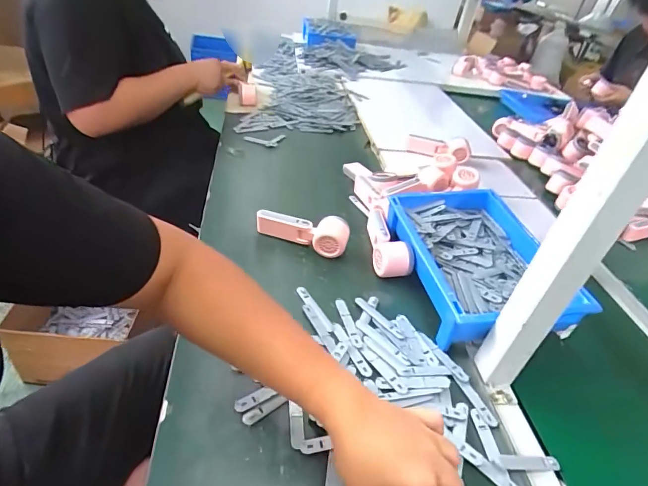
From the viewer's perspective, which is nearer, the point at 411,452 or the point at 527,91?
the point at 411,452

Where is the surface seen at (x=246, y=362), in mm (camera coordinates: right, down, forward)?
(-75, 115, 379)

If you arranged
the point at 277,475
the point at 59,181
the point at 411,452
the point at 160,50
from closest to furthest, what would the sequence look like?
the point at 59,181, the point at 411,452, the point at 277,475, the point at 160,50

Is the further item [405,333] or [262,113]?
[262,113]

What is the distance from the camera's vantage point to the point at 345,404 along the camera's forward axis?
0.353 m

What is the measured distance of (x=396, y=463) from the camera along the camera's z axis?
0.344 meters

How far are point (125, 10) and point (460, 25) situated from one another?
186.3 centimetres

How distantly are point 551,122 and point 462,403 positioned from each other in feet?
3.459

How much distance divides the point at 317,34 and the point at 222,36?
689 mm

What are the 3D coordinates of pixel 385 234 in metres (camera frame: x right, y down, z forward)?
(0.111, -0.015, 0.707)

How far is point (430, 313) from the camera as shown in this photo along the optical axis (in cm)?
61.8

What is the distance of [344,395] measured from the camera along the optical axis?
355 millimetres

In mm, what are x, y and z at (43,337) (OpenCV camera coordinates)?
(-734, 248, 1036)

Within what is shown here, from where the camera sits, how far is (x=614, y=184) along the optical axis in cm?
35.4

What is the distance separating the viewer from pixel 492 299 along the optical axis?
58.3 cm

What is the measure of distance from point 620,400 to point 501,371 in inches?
16.61

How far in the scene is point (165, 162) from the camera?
1.025m

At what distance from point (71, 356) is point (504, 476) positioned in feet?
3.524

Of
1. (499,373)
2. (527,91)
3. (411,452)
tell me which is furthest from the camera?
(527,91)

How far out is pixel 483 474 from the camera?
435 mm

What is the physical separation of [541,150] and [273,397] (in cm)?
105.3

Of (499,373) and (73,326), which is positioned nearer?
(499,373)

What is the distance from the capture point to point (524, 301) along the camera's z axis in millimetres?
457
